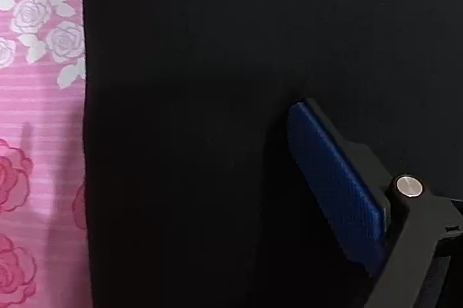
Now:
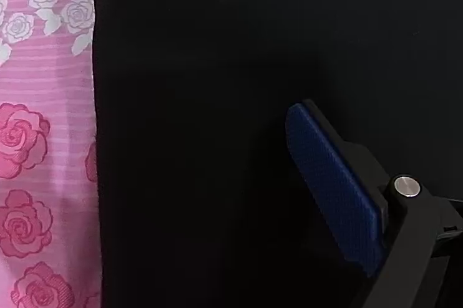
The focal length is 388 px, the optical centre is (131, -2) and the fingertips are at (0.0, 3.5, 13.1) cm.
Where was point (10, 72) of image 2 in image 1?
out of view
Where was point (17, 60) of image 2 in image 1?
out of view
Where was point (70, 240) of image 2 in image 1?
[57, 292]
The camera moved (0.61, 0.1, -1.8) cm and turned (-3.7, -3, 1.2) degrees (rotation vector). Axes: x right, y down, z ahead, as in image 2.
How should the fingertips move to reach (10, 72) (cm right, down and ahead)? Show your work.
In image 1: out of view, so can't triangulate
Depth by eye ≈ 19.9 cm
Right of the camera ≈ -6.5 cm
Down from the camera ≈ 4.0 cm
Offset = (right, down, depth) − fingertips = (-6.5, 4.0, 19.9) − (0.0, 3.5, 13.1) = (-6.5, 0.5, 6.8) cm
Between the fingers? no
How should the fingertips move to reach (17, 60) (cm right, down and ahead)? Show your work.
In image 1: out of view, so can't triangulate
Depth by eye ≈ 20.2 cm
Right of the camera ≈ -6.2 cm
Down from the camera ≈ 3.3 cm
Offset = (right, down, depth) − fingertips = (-6.2, 3.3, 20.2) − (0.0, 3.5, 13.1) = (-6.2, -0.2, 7.1) cm
Between the fingers? no
